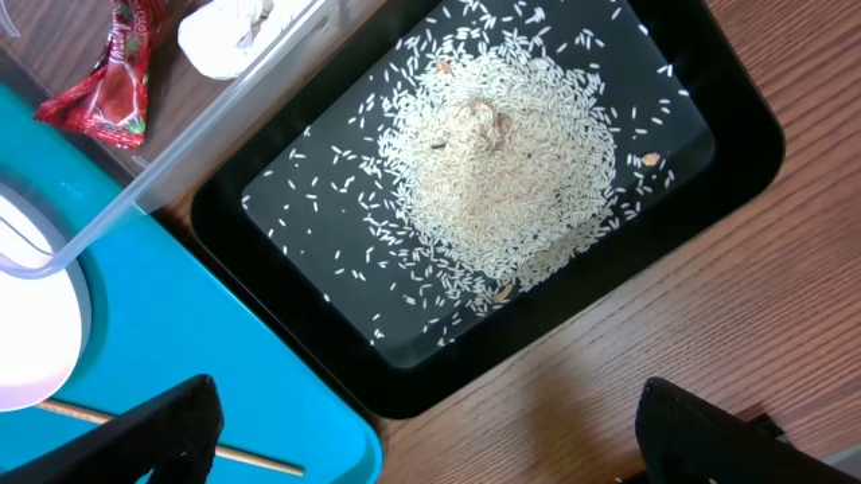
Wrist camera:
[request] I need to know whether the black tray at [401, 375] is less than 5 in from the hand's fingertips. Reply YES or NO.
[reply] NO
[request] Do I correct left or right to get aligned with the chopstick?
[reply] Left
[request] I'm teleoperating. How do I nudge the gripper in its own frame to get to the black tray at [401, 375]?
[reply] Left by 1 in, down by 6 in, forward by 7 in
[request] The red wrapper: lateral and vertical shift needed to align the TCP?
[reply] Left by 8 in, up by 1 in
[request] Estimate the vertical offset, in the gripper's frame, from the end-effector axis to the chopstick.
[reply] Down by 7 in
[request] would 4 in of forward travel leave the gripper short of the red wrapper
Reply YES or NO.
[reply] YES
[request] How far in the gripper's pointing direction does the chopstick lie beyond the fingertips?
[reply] Roughly 7 in
